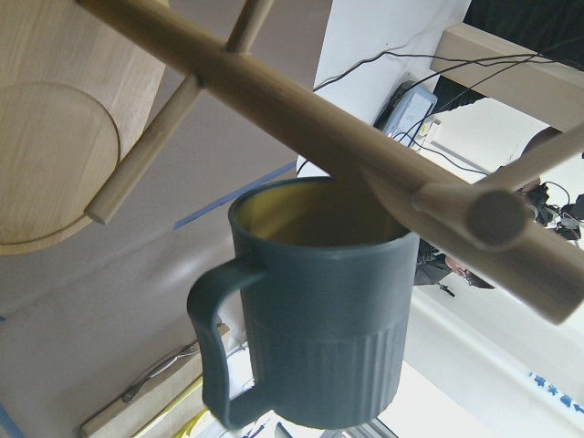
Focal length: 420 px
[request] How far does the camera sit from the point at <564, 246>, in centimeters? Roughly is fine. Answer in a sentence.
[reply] Seen from the camera, the point at <564, 246> lies at a depth of 14 cm.
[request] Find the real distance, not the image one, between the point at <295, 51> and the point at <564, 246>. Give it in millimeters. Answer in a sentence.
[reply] From the point at <295, 51> to the point at <564, 246> it is 375 mm.
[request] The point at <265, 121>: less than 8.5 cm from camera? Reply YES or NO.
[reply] NO
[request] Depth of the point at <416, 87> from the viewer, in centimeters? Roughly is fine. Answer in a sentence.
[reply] Relative to the camera, the point at <416, 87> sits at a depth of 89 cm.
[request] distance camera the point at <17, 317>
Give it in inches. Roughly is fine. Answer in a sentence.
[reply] The point at <17, 317> is at a depth of 14 in.
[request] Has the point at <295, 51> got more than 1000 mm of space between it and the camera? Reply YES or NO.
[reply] NO
